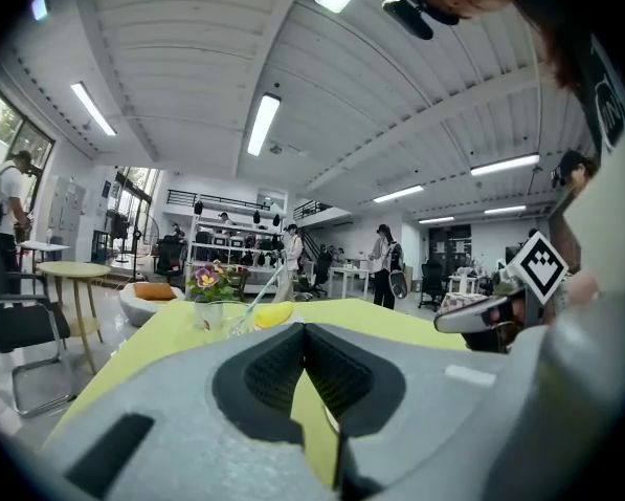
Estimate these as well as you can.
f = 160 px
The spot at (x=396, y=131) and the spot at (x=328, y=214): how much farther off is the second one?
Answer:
3.54 m
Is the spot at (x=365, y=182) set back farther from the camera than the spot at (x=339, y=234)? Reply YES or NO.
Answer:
NO
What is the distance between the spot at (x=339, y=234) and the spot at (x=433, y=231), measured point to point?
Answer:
3.74 m
